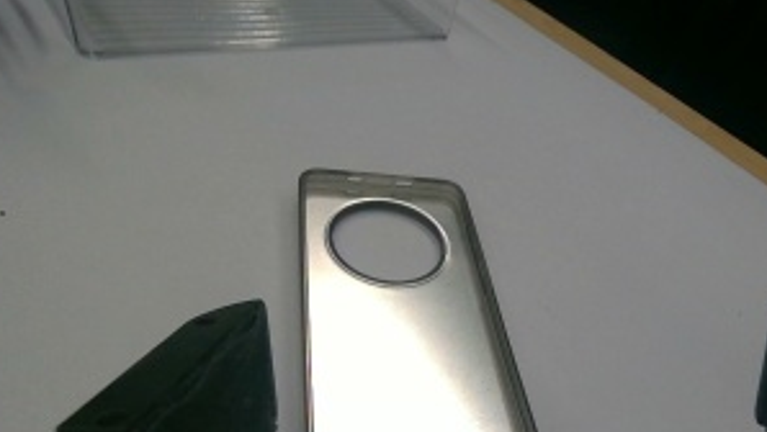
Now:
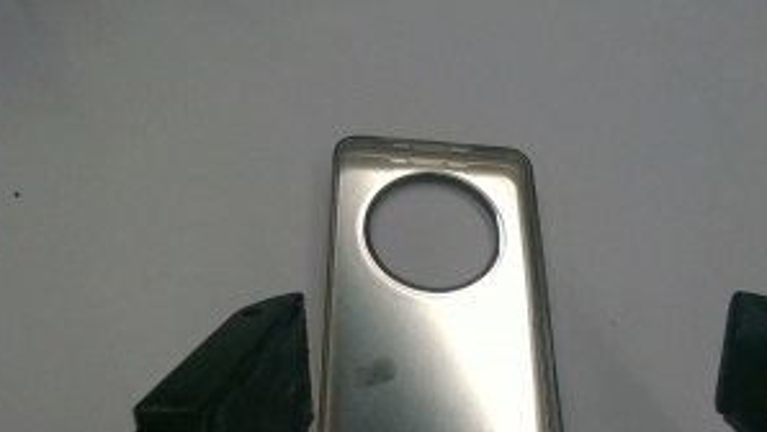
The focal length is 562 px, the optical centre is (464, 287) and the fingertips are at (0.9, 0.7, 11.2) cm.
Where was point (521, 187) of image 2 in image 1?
[457, 212]
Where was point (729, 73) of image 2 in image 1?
[607, 144]
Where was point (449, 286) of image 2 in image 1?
[406, 280]
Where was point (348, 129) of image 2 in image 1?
[308, 167]
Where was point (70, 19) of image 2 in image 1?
[53, 90]
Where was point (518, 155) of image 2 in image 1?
[452, 186]
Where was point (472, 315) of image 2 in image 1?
[428, 301]
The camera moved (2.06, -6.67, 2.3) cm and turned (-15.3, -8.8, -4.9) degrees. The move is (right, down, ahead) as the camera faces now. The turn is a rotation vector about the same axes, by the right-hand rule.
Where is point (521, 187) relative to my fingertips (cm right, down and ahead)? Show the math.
Same point in image 1: (457, 212)
Lens distortion: small
Without the rotation = (457, 212) rotated by (15.3, 8.8, 4.9) degrees = (561, 51)
Parallax in y = 51 − 187 = -136 px
Pixels from centre = 51 − 287 = -236 px
Depth = (focal length × move down − pixels from centre × move ahead) / parallax = (562 × (-6.67) − (-236) × 2.3) / (-136) = (-3748.54 − (-542.8)) / (-136) = -3205.74 / (-136) = 23.6 cm
Right of the camera = (x − centre x) × depth / focal length = (521 − 464) × 23.6 / 562 = 2.4 cm
Down from the camera = (y − centre y) × depth / focal length = (187 − 287) × 23.6 / 562 = -4.2 cm
From the fingertips = (right, down, depth) − fingertips = (2.4, -4.2, 23.6) − (0.9, 0.7, 11.2) = (1.5, -4.9, 12.4) cm
Would the fingertips close on that exact spot? no
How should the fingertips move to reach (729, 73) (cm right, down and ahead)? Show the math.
Same point in image 1: (607, 144)
Lens distortion: small
Without the rotation = (607, 144) rotated by (15.3, 8.8, 4.9) degrees = (748, -27)
Parallax in y = -27 − 73 = -100 px
Pixels from centre = -27 − 287 = -314 px
Depth = (focal length × move down − pixels from centre × move ahead) / parallax = (562 × (-6.67) − (-314) × 2.3) / (-100) = (-3748.54 − (-722.2)) / (-100) = -3026.34 / (-100) = 30.3 cm
Right of the camera ≈ 14.4 cm
Down from the camera ≈ -11.7 cm
From the fingertips = (right, down, depth) − fingertips = (14.4, -11.7, 30.3) − (0.9, 0.7, 11.2) = (13.5, -12.4, 19.1) cm
Would the fingertips close on that exact spot? no
